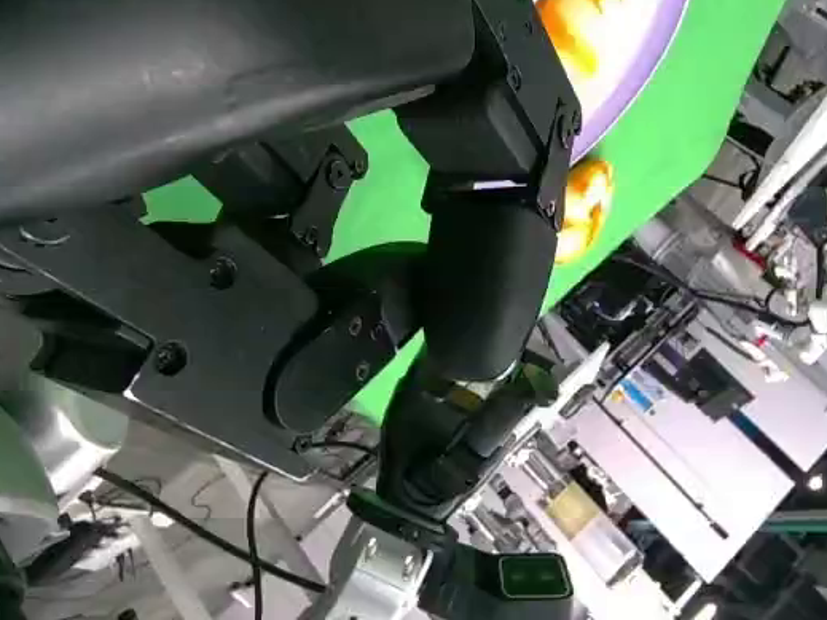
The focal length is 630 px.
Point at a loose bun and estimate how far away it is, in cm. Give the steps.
Location: (582, 211)
Endpoints: (579, 259), (594, 158)
Size in pixels = √((594 - 579)² + (259 - 158)²) = 102 px
True size ≈ 9.5 cm
Distance = focal length · true size / size in pixels = 630 · 9.5 / 102 = 58.7 cm
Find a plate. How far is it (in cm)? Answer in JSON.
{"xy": [655, 15], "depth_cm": 42.2}
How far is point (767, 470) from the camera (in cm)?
436.0
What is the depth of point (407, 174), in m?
0.365
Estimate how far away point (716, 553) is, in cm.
438.5
